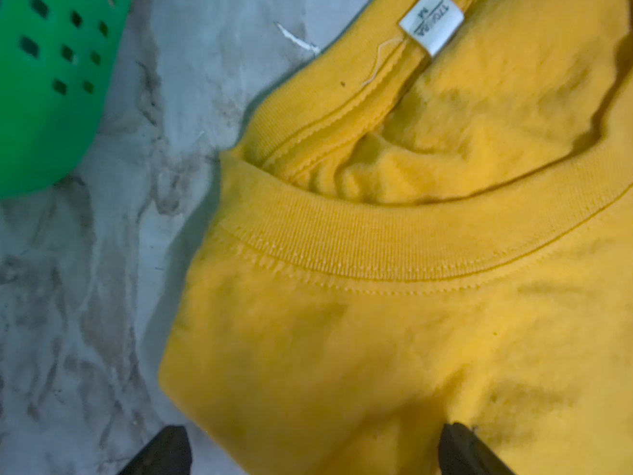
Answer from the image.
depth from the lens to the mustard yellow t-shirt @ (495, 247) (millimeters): 100
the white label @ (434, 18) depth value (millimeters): 101
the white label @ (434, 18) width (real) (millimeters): 15
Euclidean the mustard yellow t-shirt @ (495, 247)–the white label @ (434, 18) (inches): 2.7
